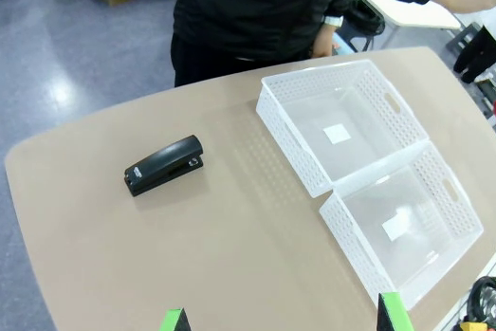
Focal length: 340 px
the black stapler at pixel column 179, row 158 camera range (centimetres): 46.8
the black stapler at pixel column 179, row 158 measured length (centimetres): 11.6
